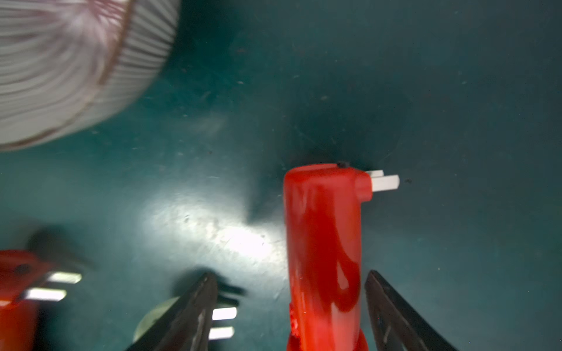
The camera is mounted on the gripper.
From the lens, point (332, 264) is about 8.1 centimeters away.
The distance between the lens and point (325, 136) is 10.9 centimeters.
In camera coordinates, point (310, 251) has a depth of 8.2 centimeters.
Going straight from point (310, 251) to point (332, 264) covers 1.0 centimeters.
